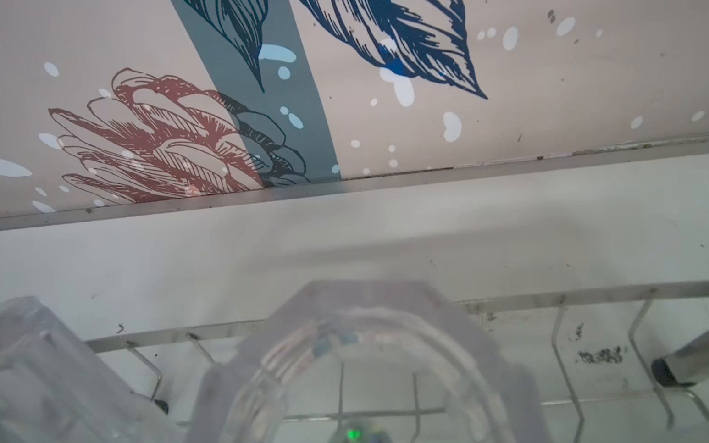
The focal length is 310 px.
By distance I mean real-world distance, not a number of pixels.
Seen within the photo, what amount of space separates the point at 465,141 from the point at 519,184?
2.46 inches

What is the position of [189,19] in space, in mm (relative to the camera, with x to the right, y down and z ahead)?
(-122, -140, 234)

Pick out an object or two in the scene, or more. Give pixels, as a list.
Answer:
- clear glass [382,359]

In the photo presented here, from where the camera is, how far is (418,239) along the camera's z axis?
246 mm

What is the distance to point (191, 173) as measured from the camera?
34.0cm

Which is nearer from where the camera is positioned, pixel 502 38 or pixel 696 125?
pixel 502 38

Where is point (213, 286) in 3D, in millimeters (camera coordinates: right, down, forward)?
(-115, 50, 259)

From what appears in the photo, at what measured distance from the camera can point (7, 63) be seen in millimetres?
266

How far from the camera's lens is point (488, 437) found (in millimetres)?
60

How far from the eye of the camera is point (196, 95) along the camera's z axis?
277mm

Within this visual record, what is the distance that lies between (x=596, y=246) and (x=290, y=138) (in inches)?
10.51

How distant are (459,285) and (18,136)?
0.434m

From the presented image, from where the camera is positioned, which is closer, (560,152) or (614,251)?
(614,251)

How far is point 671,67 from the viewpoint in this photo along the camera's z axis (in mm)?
231

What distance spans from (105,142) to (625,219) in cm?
46.5

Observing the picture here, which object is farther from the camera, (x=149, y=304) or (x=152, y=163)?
(x=152, y=163)

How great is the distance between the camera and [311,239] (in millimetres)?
268

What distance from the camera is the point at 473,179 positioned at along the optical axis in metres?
0.273
